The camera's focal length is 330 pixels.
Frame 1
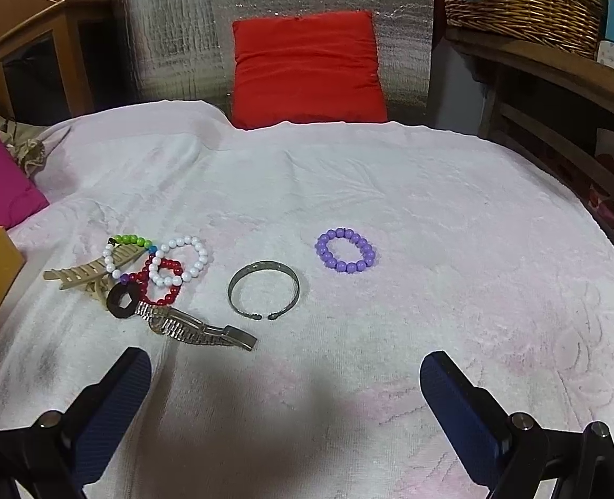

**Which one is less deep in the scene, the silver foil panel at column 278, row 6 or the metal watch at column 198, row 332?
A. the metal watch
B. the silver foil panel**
A

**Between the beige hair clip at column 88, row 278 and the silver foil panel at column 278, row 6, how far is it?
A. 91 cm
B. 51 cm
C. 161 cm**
A

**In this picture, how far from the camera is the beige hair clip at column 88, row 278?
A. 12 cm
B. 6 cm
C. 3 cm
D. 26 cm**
D

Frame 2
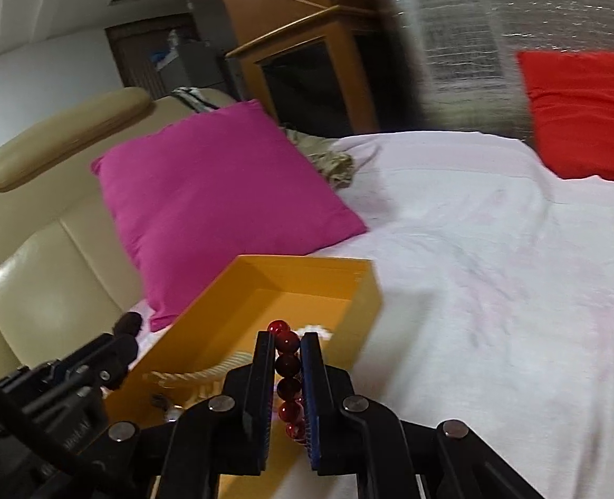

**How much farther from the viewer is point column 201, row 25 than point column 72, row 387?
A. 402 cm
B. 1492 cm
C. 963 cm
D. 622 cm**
A

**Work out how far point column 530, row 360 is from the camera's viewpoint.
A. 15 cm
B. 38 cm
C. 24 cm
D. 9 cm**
C

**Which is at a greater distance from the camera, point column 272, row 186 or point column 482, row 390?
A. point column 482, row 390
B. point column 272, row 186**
B

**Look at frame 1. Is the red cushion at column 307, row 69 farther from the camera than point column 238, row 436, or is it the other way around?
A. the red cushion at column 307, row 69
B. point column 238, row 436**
A

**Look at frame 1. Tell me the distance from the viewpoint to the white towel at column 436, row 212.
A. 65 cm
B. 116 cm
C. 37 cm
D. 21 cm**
C

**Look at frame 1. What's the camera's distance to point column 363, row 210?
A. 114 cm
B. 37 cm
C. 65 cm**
B

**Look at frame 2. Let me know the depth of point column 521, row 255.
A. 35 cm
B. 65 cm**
A

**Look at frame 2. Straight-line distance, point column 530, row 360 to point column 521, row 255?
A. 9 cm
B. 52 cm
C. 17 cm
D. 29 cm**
C

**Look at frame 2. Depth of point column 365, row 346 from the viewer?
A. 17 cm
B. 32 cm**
B

